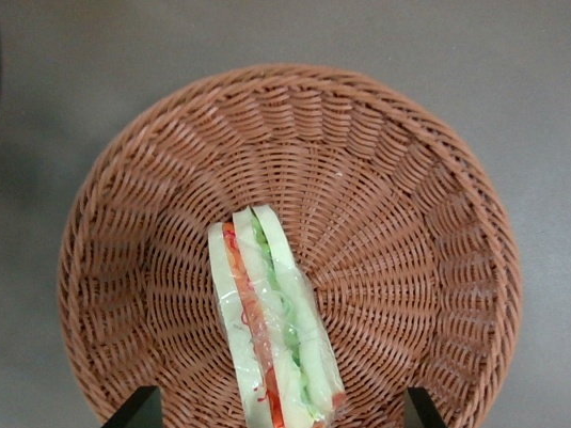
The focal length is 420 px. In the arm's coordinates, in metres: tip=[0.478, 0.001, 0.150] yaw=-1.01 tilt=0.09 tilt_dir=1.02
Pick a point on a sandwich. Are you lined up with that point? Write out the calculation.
Sandwich: at (276, 332)
Going straight down, the gripper lands at: (295, 357)
Offset right in the image ≈ -0.010 m
Offset up in the image ≈ 0.010 m
Image right, in the arm's axes = (cos(yaw), sin(yaw)) = (cos(-1.01), sin(-1.01)) = (0.532, -0.847)
Image up, in the arm's axes = (-sin(yaw), cos(yaw)) = (0.847, 0.532)
Move = offset right × image right + offset up × image up = -0.010 × (0.532, -0.847) + 0.010 × (0.847, 0.532) = (0.003, 0.014) m
New position = tip + move = (0.478, 0.001) + (0.003, 0.014) = (0.481, 0.015) m
Length of the move = √(0.003² + 0.014²) = 0.014 m
Lined up (within 0.02 m)? 0.014 < 0.02, so yes
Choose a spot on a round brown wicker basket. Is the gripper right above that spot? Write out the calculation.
Round brown wicker basket: at (421, 214)
Going straight down, the gripper lands at: (295, 357)
Offset right in the image ≈ 0.082 m
Offset up in the image ≈ 0.074 m
Image right, in the arm's axes = (cos(yaw), sin(yaw)) = (cos(-1.01), sin(-1.01)) = (0.532, -0.847)
Image up, in the arm's axes = (-sin(yaw), cos(yaw)) = (0.847, 0.532)
Move = offset right × image right + offset up × image up = 0.082 × (0.532, -0.847) + 0.074 × (0.847, 0.532) = (0.106, -0.030) m
New position = tip + move = (0.478, 0.001) + (0.106, -0.030) = (0.584, -0.029) m
Length of the move = √(0.106² + (-0.030)²) = 0.110 m
Lined up (within 0.02 m)? 0.110 ≥ 0.02, so no
